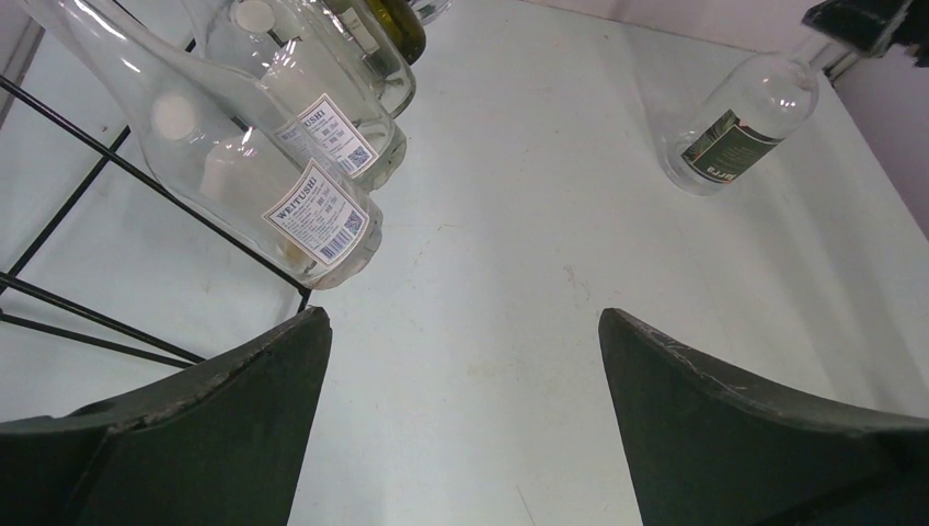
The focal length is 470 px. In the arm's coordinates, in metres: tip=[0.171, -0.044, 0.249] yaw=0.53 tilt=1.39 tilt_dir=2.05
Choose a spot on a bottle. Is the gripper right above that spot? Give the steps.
Bottle: at (285, 202)
Going straight down, the gripper lands at: (379, 436)
Offset right in the image: about -0.080 m
Offset up in the image: about 0.117 m
Image right, in the arm's axes = (cos(yaw), sin(yaw)) = (cos(0.53), sin(0.53)) = (0.863, 0.506)
Image up, in the arm's axes = (-sin(yaw), cos(yaw)) = (-0.506, 0.863)
Move = offset right * image right + offset up * image up = -0.080 * (0.863, 0.506) + 0.117 * (-0.506, 0.863) = (-0.128, 0.060) m
Goal = tip + move = (0.171, -0.044) + (-0.128, 0.060) = (0.043, 0.016) m
Length of the move = sqrt((-0.128)^2 + 0.060^2) = 0.141 m
Lined up (within 0.02 m)? 0.141 >= 0.02, so no
